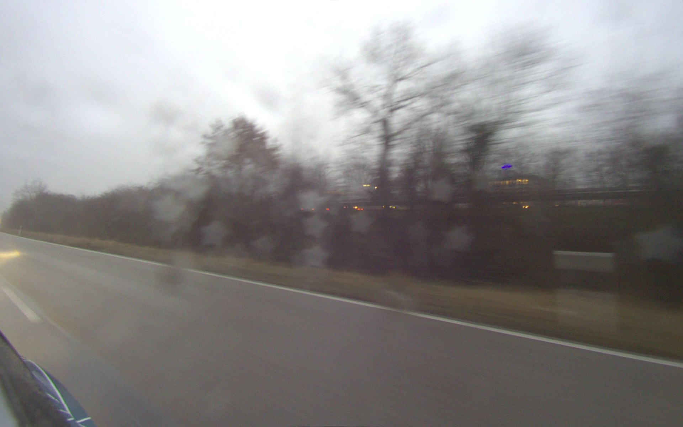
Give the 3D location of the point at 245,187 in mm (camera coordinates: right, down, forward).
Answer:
(-4896, -1301, 19108)

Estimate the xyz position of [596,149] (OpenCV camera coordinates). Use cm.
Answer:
(770, -182, 1051)

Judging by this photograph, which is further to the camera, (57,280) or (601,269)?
(57,280)

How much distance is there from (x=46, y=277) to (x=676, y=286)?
14.5 meters

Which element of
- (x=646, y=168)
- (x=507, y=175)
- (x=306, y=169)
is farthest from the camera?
(x=306, y=169)

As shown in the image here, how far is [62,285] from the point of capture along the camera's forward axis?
8.21 m

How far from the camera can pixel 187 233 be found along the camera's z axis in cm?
1909

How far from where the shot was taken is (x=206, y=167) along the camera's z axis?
1970 cm

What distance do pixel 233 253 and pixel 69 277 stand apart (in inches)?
297

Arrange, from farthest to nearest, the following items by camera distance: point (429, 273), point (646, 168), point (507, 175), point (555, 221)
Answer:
1. point (429, 273)
2. point (507, 175)
3. point (555, 221)
4. point (646, 168)

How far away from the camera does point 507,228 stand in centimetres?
862

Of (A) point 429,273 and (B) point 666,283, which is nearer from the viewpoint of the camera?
(B) point 666,283

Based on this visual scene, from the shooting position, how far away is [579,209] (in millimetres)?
8057

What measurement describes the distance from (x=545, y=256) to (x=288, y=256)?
28.6 ft

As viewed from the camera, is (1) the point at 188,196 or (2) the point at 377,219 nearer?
(2) the point at 377,219

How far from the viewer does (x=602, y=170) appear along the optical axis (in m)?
8.67

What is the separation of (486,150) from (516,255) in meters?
3.44

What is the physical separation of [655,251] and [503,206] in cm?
302

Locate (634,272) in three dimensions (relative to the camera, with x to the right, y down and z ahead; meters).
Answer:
(6.05, 1.19, 7.21)

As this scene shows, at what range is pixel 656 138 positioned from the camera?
7697mm

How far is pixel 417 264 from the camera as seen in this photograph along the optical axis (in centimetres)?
1119

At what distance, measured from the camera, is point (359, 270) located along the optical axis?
11.9 meters

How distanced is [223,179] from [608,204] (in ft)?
54.5
